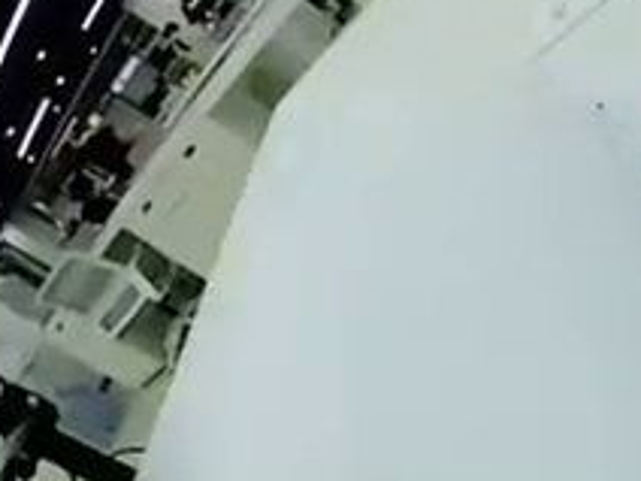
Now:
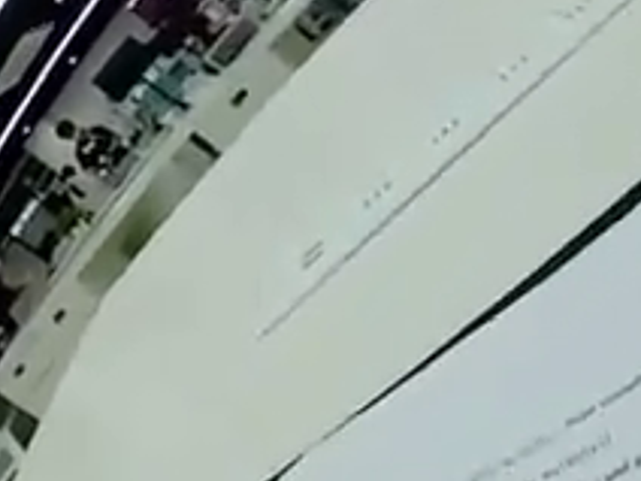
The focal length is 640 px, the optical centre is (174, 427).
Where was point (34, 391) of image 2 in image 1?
[164, 225]
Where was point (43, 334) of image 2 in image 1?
[172, 171]
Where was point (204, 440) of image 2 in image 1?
[479, 135]
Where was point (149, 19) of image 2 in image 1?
out of view
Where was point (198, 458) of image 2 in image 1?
[479, 145]
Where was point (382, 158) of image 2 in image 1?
out of view
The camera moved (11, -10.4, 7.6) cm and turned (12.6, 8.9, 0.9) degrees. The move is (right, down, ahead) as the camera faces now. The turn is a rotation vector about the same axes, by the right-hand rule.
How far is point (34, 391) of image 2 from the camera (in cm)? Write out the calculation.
Match in image 1: (164, 225)
Lens distortion: too large to triangulate
Depth by eye ≈ 279.9 cm
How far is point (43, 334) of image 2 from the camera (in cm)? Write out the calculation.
Match in image 1: (172, 171)
Lens distortion: too large to triangulate
Depth by eye ≈ 262.0 cm
